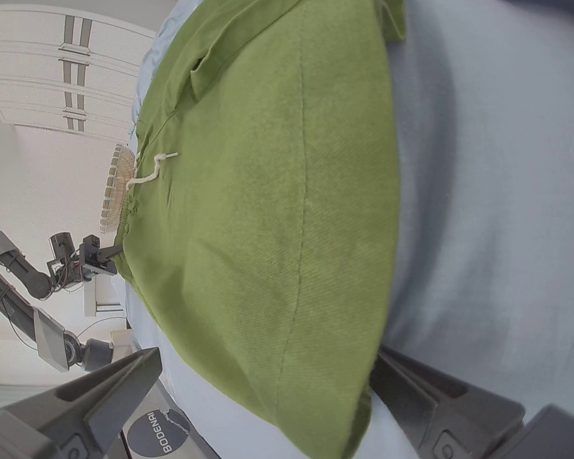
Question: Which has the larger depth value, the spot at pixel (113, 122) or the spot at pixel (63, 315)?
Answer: the spot at pixel (63, 315)

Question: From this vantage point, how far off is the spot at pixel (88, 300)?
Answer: 2.09 meters

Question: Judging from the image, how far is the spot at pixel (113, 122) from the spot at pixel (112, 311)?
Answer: 2.71 meters

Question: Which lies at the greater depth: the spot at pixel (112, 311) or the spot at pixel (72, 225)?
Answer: the spot at pixel (112, 311)

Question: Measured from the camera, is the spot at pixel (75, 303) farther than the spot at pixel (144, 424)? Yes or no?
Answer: yes

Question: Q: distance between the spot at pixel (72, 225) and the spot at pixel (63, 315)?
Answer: 1.37 meters

